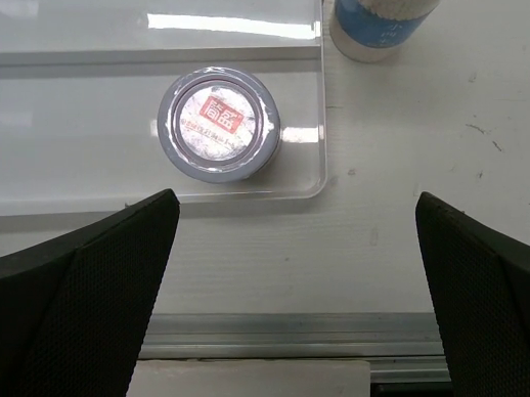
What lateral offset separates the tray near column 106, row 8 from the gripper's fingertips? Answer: left: 147 millimetres
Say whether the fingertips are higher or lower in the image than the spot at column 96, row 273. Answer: higher
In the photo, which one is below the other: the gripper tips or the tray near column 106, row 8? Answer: the gripper tips
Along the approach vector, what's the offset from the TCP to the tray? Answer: about 187 millimetres
